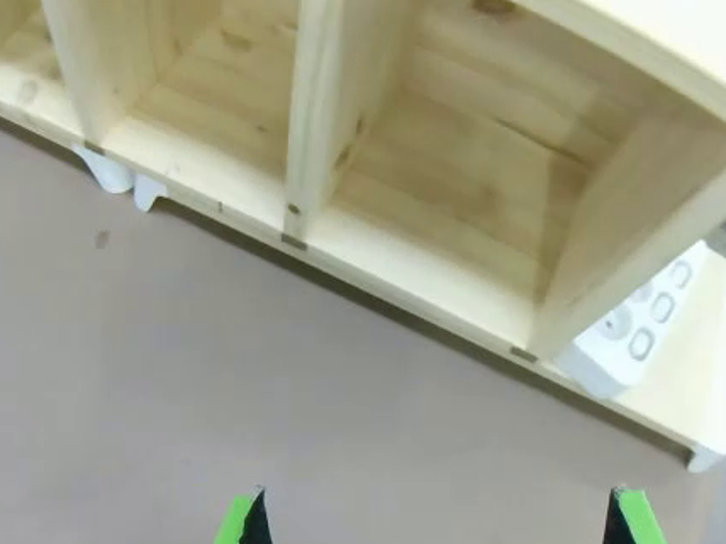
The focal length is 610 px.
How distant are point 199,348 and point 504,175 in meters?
0.285

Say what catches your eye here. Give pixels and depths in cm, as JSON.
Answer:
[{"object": "power strip", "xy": [643, 326], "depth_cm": 43.7}]

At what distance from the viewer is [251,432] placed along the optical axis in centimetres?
44.9

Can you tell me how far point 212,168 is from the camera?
46.5 cm

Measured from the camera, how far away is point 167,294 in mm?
489

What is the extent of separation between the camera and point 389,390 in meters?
0.479

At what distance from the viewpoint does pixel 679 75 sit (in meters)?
0.204

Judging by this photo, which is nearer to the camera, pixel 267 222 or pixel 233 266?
pixel 267 222

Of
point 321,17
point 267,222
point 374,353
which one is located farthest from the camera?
point 374,353

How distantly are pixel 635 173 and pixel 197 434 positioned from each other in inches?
14.24

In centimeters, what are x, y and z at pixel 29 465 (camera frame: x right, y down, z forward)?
(-26.0, 14.0, 41.1)

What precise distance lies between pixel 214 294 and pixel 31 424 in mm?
184

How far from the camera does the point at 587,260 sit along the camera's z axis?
385 mm

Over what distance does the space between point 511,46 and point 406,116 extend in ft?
0.364

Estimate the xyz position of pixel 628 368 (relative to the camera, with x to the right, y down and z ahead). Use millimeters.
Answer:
(194, 69, 419)

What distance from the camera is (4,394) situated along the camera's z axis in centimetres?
43.1

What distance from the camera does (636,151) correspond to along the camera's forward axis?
39.0 centimetres

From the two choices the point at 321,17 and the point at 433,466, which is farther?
the point at 433,466
